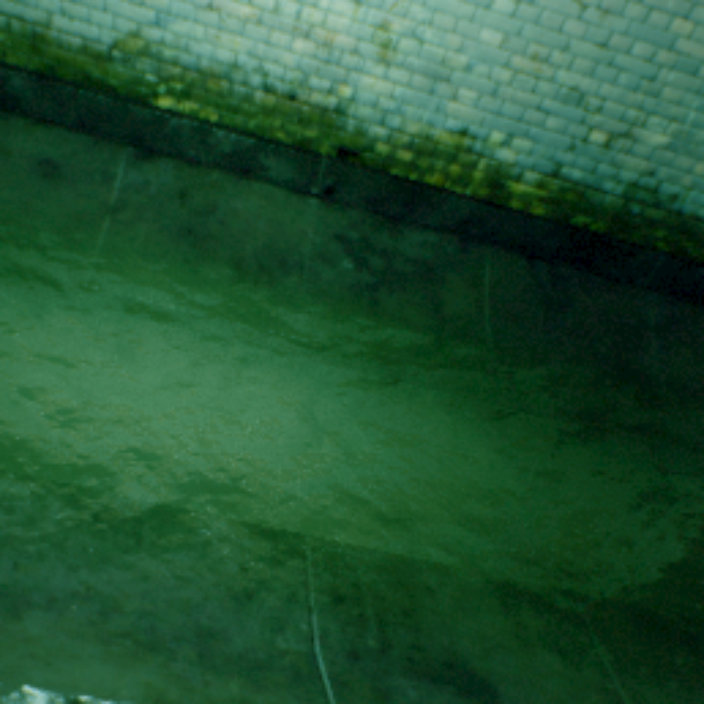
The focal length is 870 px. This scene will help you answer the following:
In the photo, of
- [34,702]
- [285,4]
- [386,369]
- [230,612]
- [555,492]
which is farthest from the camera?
[285,4]

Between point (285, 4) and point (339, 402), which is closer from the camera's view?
point (339, 402)

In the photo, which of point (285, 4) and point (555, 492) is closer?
point (555, 492)

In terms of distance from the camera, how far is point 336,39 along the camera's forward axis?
5.71m

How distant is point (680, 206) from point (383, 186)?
2089 mm

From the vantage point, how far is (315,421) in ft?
15.2

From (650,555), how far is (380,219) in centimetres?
281

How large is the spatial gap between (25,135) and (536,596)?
13.6 ft

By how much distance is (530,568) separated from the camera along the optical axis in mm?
4160

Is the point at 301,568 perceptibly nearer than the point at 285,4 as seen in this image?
Yes

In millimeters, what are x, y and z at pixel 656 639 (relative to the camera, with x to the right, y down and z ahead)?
(1314, 1271, 3801)

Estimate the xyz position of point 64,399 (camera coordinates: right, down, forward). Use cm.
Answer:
(-139, 24, 409)

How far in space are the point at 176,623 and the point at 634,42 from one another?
4.69m

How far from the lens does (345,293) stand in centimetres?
563

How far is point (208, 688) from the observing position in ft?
8.28

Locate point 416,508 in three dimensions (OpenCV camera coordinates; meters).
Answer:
(0.30, 0.79, 4.27)

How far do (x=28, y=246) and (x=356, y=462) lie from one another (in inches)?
88.5

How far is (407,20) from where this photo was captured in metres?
5.69

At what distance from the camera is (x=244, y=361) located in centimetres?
491

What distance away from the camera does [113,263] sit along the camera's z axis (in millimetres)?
5085

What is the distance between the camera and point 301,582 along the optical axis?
3.37 m

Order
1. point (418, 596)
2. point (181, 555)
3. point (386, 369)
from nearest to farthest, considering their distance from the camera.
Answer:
point (181, 555) < point (418, 596) < point (386, 369)

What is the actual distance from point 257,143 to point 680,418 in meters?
3.25
